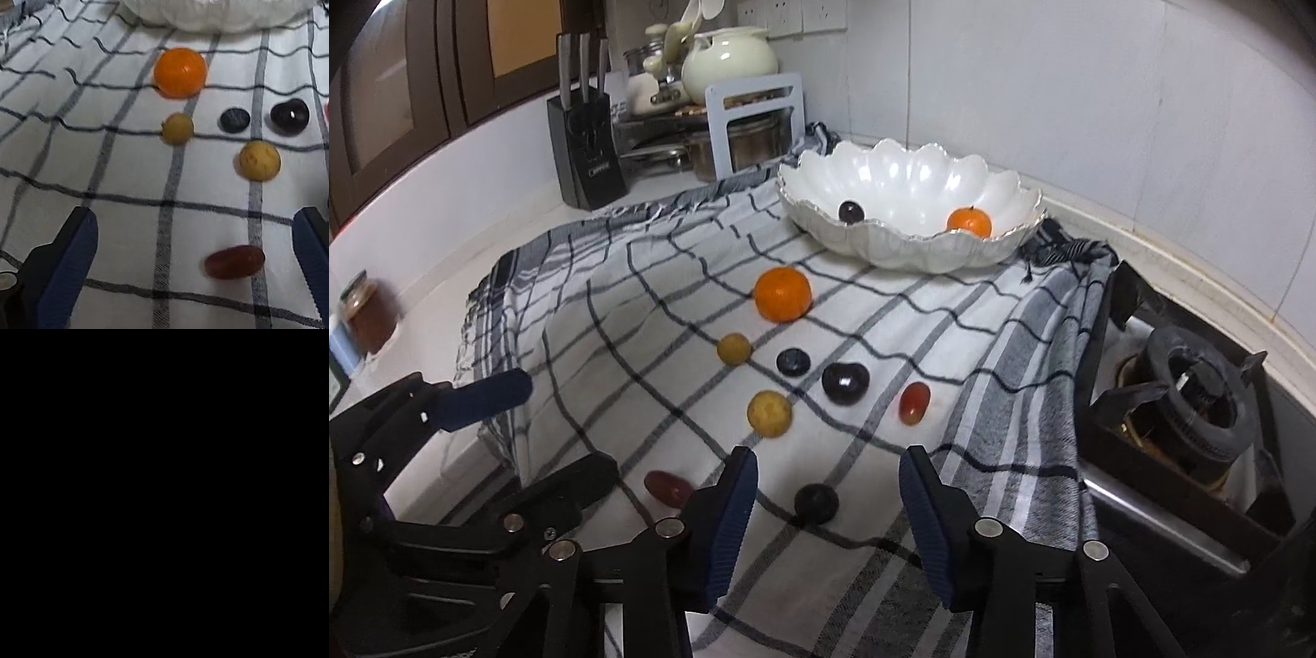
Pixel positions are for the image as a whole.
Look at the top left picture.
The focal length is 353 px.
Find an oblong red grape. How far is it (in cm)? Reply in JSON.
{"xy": [233, 262], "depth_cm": 17.1}
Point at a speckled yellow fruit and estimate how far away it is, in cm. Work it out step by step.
Pixel: (259, 161)
Endpoints: (241, 150), (277, 174)
Size in the image = sqrt((277 - 241)^2 + (174 - 150)^2) = 43 px
True size: about 2.8 cm
Depth = focal length * true size / size in the image = 353 * 2.8 / 43 = 23.0 cm
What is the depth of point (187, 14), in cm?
32.7
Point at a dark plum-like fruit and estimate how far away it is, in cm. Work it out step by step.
Pixel: (290, 115)
Endpoints: (272, 123), (309, 111)
Size in the image = sqrt((309 - 272)^2 + (123 - 111)^2) = 39 px
True size: about 2.9 cm
Depth = focal length * true size / size in the image = 353 * 2.9 / 39 = 26.2 cm
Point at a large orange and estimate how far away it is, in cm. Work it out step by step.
Pixel: (179, 73)
Endpoints: (153, 73), (206, 73)
Size in the image = 206 - 153 = 53 px
True size: about 4.4 cm
Depth = focal length * true size / size in the image = 353 * 4.4 / 53 = 29.3 cm
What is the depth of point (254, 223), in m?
0.203
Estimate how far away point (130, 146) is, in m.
0.257
